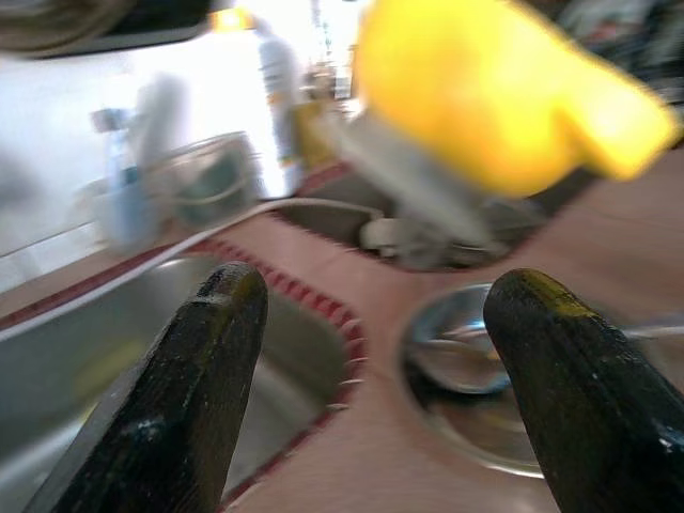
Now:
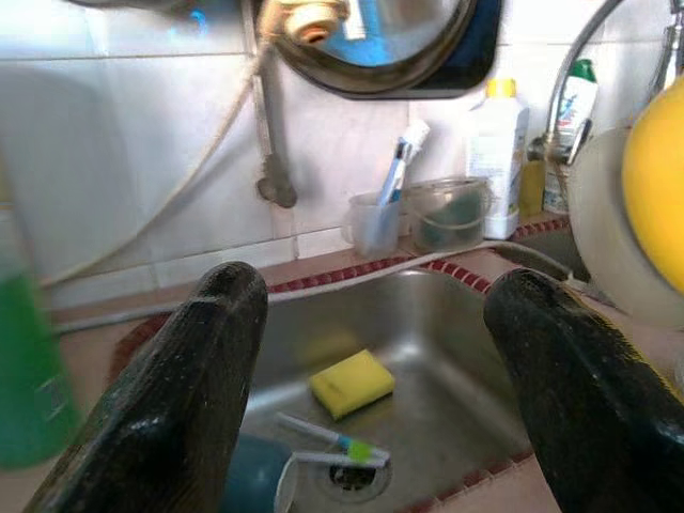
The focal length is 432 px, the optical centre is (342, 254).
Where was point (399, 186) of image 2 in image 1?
[130, 164]
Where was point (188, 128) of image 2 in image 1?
out of view
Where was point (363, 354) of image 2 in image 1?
hidden
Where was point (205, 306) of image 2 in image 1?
on the gripper
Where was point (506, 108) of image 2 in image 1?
[242, 43]
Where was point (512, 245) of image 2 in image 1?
[299, 201]
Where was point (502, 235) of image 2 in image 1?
[284, 193]
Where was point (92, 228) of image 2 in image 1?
out of view
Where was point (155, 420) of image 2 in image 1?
on the gripper
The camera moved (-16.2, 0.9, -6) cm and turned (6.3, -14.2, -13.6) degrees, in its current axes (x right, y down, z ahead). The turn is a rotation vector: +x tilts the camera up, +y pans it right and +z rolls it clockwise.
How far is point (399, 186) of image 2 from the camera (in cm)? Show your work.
Match in image 1: (130, 164)
Lens distortion: small
Corrected for the turn = (130, 164) rotated by (-6.3, 14.2, 13.6) degrees = (271, 187)
Parallax in x = 271 - 399 = -128 px
Pixels from centre = 271 - 342 = -71 px
Depth = (focal length × move right - pixels from centre × move ahead) / parallax = (432 × (-16.2) - (-71) × (-6)) / (-128) = (-6998.4 - 426) / (-128) = -7424.4 / (-128) = 58.0 cm
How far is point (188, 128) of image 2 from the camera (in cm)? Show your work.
Match in image 1: out of view, so can't triangulate
Estimated depth ≈ 50.8 cm
